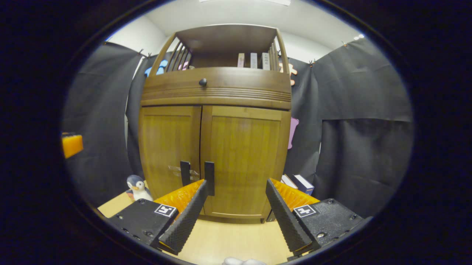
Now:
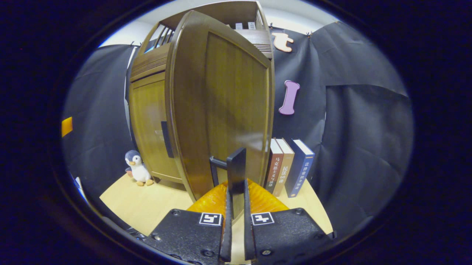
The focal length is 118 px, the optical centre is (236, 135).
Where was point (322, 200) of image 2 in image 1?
hidden
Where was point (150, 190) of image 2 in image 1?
hidden
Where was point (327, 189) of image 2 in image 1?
hidden
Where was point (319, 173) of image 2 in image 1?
hidden
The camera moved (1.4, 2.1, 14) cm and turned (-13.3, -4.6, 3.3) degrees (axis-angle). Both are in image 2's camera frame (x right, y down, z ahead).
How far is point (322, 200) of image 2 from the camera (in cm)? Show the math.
Match in image 1: hidden, so can't triangulate
Depth by eye ≈ 35.4 cm
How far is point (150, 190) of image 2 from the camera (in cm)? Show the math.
Match in image 1: hidden, so can't triangulate
Depth by eye ≈ 21.0 cm
